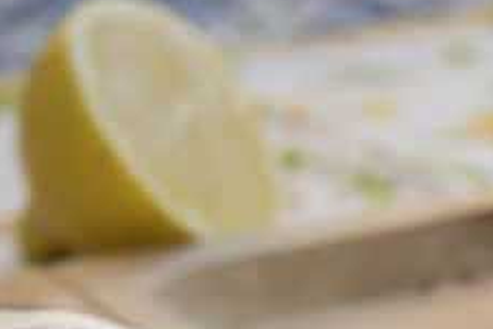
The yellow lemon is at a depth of 61.0 centimeters.
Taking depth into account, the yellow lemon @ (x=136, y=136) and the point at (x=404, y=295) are 7.2 centimeters apart.
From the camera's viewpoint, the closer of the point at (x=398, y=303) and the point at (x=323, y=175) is the point at (x=398, y=303).
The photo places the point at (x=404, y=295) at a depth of 60.7 centimeters.
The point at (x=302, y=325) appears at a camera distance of 59.1 centimeters.
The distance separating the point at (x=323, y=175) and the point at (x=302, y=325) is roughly 18.9 centimeters.
